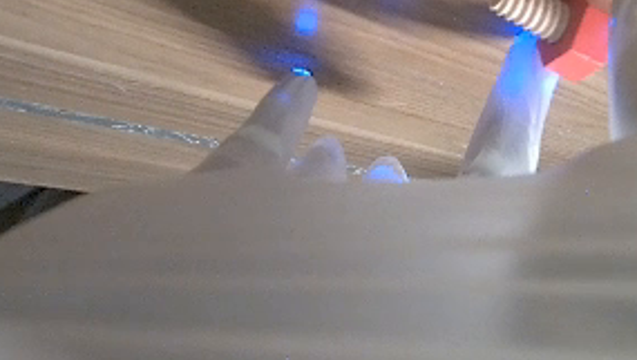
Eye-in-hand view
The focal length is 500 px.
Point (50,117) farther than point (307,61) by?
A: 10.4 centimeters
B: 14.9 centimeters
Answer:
A
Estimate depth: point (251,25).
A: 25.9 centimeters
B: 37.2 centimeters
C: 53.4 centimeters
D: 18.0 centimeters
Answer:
D
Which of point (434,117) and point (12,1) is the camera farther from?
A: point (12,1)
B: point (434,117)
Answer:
B
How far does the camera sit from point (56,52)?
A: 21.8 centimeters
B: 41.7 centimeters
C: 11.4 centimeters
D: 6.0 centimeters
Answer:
A
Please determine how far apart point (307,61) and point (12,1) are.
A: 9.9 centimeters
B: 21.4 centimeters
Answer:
A
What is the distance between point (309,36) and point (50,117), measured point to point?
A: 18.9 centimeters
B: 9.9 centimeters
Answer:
A
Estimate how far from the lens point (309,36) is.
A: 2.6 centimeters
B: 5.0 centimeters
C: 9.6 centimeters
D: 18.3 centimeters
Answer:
D
